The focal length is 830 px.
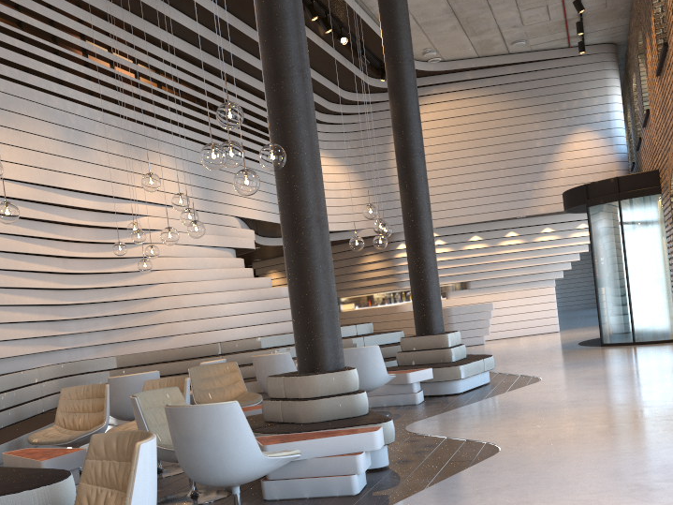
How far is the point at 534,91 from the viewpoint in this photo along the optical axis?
60.7 feet

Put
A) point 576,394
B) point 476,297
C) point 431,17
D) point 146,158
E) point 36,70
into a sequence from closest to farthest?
point 576,394, point 36,70, point 146,158, point 431,17, point 476,297

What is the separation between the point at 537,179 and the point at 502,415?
11501 mm

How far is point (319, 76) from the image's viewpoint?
54.2ft

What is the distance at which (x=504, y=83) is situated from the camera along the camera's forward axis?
1855 centimetres

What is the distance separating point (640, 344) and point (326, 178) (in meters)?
7.67

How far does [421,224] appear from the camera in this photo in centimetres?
1060

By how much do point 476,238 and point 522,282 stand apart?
1.69m

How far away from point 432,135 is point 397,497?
568 inches

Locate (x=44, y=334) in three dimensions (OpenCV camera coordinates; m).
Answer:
(-3.41, 0.95, 9.48)

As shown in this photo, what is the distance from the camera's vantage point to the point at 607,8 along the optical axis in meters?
16.2

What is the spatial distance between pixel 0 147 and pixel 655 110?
9581 millimetres

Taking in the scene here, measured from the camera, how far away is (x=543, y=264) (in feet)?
65.3

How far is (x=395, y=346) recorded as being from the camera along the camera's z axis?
12.0 m

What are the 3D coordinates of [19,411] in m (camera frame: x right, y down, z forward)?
(-3.40, 1.70, 8.60)

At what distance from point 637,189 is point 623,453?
9.07 m

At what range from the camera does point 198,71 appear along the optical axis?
520 inches

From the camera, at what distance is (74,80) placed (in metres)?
9.80

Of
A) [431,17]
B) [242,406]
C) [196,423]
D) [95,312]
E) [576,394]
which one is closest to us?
[196,423]

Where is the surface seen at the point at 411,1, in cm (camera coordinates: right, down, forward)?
(124, -417, 1442)

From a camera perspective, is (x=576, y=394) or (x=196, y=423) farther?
(x=576, y=394)

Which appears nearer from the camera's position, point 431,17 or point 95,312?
point 95,312

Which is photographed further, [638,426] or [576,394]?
[576,394]
